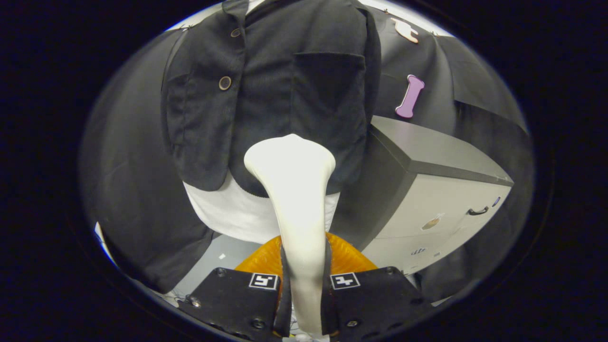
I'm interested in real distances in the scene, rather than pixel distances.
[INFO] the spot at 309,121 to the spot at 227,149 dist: 5in.
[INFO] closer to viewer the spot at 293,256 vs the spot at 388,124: The spot at 293,256.
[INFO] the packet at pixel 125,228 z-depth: Not in this picture.
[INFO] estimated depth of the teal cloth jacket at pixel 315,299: Teal cloth jacket not found.
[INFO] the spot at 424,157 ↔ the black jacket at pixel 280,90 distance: 8in.
